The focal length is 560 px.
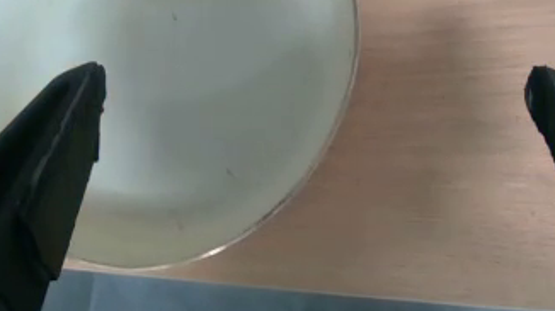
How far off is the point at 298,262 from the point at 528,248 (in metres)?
0.07

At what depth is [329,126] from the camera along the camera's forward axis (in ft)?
0.64

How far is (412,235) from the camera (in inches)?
7.20

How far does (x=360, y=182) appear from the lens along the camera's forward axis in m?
0.19

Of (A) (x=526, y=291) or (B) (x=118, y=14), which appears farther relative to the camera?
(B) (x=118, y=14)

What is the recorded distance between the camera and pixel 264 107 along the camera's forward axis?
20.6cm

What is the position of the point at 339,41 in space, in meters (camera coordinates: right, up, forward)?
(0.023, 0.042, 0.201)

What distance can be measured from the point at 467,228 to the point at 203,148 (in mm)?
96

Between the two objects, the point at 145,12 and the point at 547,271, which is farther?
the point at 145,12

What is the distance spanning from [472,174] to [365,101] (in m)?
0.04

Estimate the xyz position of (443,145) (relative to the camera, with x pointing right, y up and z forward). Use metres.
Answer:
(0.056, 0.004, 0.187)

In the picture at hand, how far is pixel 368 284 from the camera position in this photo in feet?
0.60

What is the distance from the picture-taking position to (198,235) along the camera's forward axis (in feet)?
0.66

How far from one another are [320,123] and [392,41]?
0.131ft

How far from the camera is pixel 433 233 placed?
0.594ft

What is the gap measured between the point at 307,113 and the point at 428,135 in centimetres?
4.3

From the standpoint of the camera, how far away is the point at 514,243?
174mm

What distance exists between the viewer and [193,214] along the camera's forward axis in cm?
20.3

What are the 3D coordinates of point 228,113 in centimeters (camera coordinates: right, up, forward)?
(-1.8, 1.7, 20.9)

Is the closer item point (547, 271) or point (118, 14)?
point (547, 271)

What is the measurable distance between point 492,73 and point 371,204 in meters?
0.06
